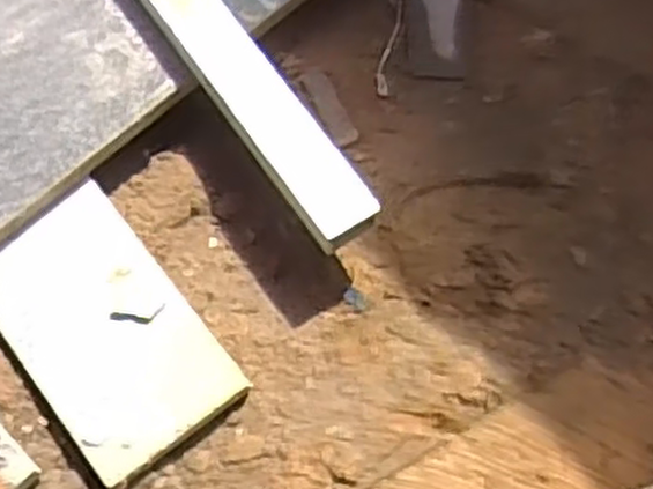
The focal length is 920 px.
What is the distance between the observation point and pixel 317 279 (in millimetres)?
595

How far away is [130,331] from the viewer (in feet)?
1.85

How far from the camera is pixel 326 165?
0.57 meters

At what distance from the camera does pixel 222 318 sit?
593mm

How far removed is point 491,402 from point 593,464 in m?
0.07

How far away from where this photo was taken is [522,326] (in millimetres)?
592

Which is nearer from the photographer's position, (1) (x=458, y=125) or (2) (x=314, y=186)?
(2) (x=314, y=186)

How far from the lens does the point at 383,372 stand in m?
0.57

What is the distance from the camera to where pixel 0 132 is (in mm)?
589

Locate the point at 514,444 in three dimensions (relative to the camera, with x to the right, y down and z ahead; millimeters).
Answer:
(116, 123, 566)

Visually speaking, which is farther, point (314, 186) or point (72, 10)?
point (72, 10)

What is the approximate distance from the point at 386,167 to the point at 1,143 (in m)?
0.26

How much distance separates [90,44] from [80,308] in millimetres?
180

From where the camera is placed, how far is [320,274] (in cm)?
59.5

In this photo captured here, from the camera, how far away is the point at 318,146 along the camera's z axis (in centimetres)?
57.1

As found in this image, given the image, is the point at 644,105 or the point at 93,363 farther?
the point at 644,105

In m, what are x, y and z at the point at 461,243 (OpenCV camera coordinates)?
(0.091, -0.001, 0.619)

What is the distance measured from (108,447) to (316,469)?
0.408 ft

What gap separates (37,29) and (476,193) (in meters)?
0.32

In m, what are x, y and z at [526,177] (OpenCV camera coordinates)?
(0.139, -0.047, 0.640)
